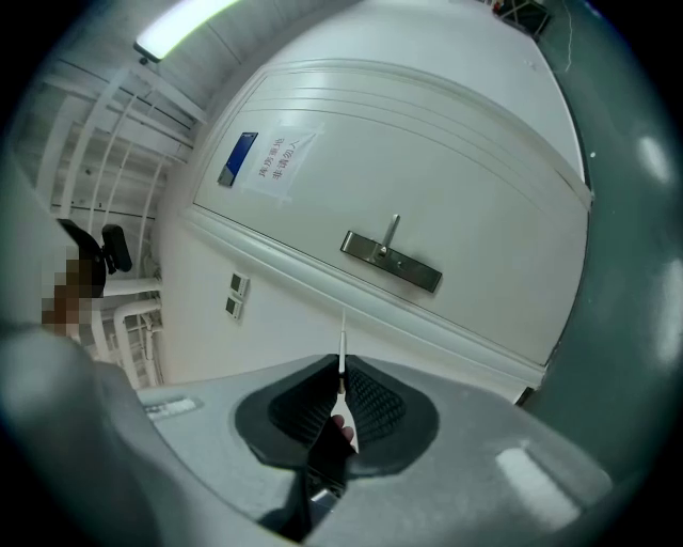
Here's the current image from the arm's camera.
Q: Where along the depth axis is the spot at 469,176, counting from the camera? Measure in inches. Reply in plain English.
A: The depth of the spot at 469,176 is 17 inches.
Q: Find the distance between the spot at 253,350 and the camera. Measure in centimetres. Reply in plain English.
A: From the lens, the spot at 253,350 is about 60 centimetres away.
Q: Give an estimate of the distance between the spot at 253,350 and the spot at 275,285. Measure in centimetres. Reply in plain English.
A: In the real scene, the spot at 253,350 and the spot at 275,285 are separated by 32 centimetres, point to point.
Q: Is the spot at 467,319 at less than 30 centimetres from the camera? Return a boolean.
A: false
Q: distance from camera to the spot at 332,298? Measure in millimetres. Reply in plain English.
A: Measured from the camera, the spot at 332,298 is 505 millimetres away.
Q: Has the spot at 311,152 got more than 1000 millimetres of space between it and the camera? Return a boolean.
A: false
